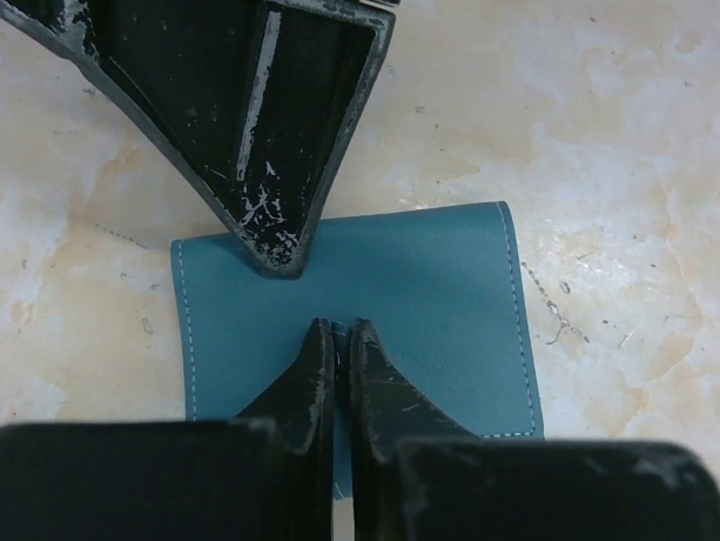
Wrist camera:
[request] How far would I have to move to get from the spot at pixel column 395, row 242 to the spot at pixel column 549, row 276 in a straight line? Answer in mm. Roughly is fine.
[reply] about 52 mm
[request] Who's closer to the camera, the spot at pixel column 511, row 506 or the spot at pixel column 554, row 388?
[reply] the spot at pixel column 511, row 506
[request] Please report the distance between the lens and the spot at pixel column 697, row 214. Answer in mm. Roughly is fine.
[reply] about 170 mm
